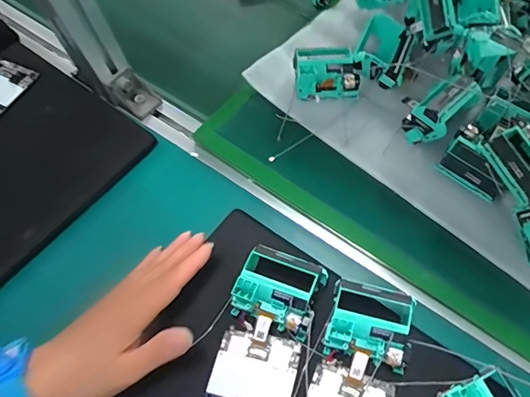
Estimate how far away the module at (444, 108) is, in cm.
44.0
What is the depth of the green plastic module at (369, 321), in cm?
34.7
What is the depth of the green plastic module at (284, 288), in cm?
35.6
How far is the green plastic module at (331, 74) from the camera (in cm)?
47.7
